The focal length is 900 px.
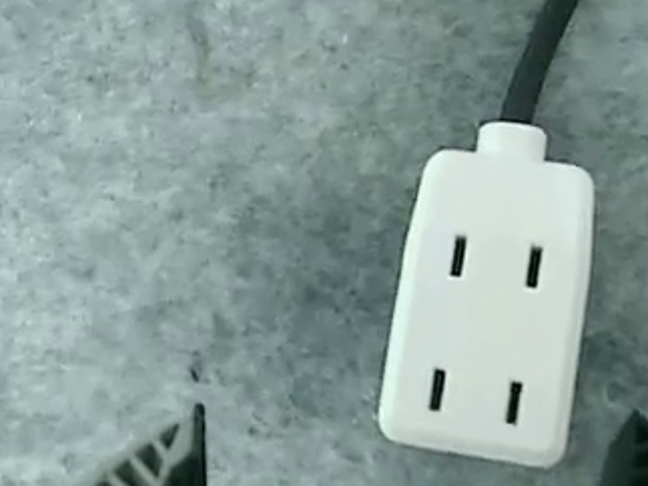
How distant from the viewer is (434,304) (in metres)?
0.143

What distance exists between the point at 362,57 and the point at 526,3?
3.1 centimetres

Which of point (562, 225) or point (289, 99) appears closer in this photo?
point (562, 225)

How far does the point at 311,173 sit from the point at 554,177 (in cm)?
4.6

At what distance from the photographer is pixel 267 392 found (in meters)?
0.168

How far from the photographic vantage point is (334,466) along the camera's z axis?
0.165m

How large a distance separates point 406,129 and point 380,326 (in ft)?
0.120

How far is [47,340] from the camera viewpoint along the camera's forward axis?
0.578 feet

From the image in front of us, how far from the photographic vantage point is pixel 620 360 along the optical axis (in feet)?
0.519

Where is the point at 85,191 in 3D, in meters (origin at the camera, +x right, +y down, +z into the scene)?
(-0.047, -0.010, 0.178)

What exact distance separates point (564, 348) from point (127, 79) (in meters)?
0.098

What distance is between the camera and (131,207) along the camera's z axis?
0.577 feet

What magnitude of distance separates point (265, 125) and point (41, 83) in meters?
0.047

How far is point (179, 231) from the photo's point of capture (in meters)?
0.174

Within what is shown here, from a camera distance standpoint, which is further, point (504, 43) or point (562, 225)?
point (504, 43)

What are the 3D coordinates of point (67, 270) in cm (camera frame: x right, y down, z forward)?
(-5.0, 0.5, 17.7)

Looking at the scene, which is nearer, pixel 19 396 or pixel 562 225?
pixel 562 225

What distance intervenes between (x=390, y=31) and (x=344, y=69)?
0.43 inches

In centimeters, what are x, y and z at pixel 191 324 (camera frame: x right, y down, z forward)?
(-2.5, 1.5, 17.2)

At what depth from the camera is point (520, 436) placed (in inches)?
5.40

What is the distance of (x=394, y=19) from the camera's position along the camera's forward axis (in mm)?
171
